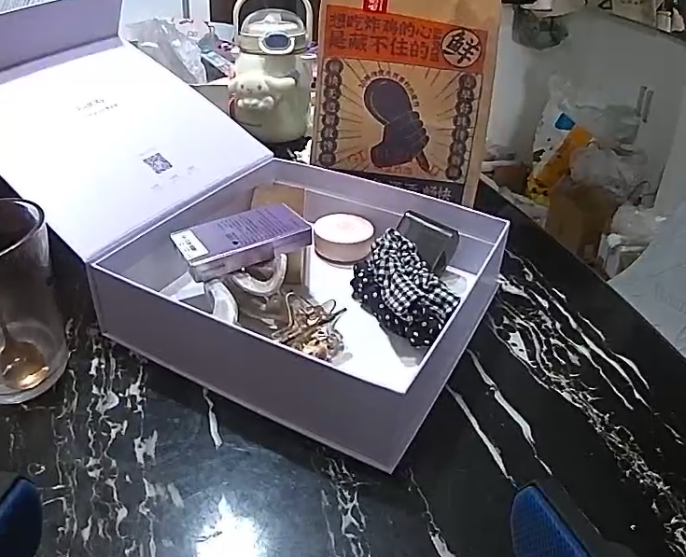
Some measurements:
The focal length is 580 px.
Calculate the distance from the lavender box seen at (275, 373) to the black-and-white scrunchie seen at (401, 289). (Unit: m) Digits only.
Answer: 0.109
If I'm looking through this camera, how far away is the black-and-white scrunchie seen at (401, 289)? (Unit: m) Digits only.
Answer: 0.370
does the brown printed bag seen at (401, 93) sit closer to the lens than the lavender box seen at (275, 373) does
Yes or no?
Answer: No
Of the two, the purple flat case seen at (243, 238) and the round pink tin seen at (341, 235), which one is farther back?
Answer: round pink tin
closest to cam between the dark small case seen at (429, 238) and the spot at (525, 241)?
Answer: dark small case seen at (429, 238)
